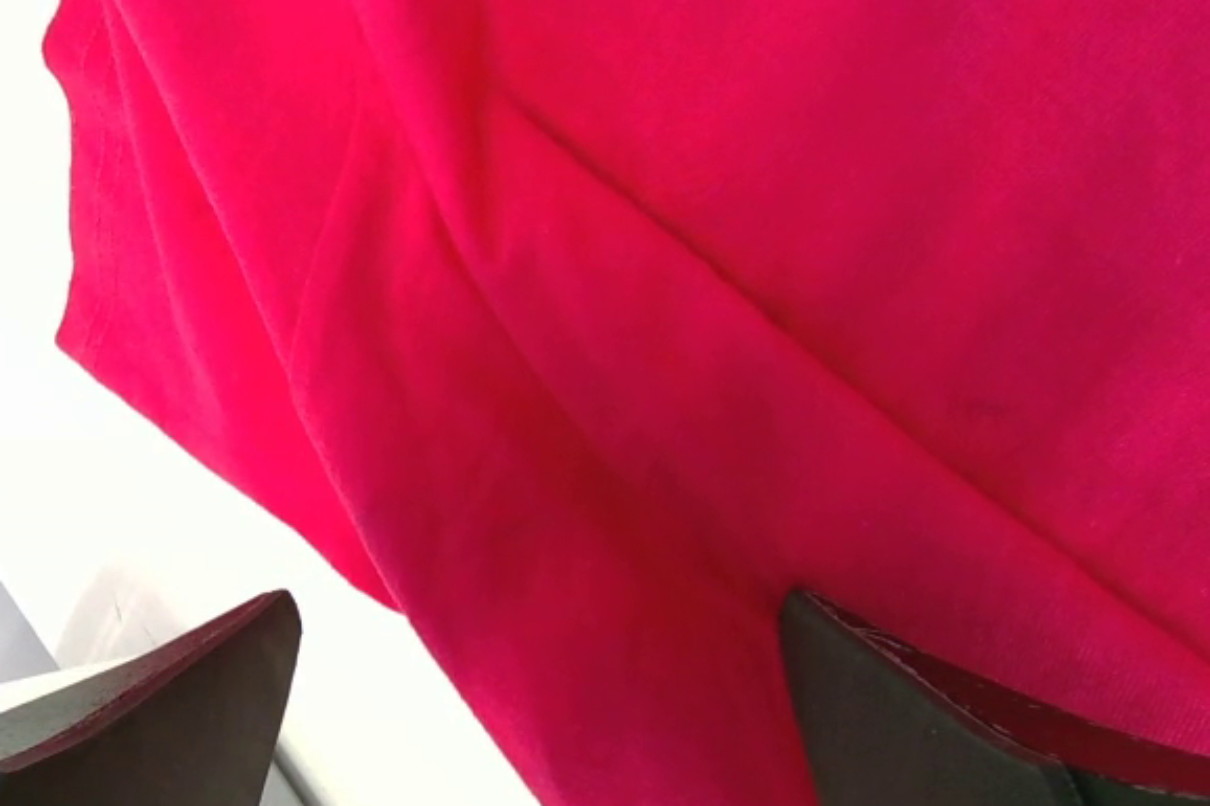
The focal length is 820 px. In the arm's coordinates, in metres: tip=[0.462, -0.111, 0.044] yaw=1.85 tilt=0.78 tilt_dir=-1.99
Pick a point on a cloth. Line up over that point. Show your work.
Cloth: at (620, 323)
Spot straight below the gripper: (552, 598)
Error right in the image ≈ 0.004 m
Error up in the image ≈ 0.049 m
Image right, in the arm's axes = (cos(yaw), sin(yaw)) = (cos(1.85), sin(1.85)) = (-0.276, 0.961)
Image up, in the arm's axes = (-sin(yaw), cos(yaw)) = (-0.961, -0.276)
Move = error right * image right + error up * image up = 0.004 * (-0.276, 0.961) + 0.049 * (-0.961, -0.276) = (-0.048, -0.010) m
New position = tip + move = (0.462, -0.111) + (-0.048, -0.010) = (0.414, -0.121) m
Length of the move = sqrt((-0.048)^2 + (-0.010)^2) = 0.049 m
Lined up already (within 0.02 m)? 0.049 >= 0.02, so no
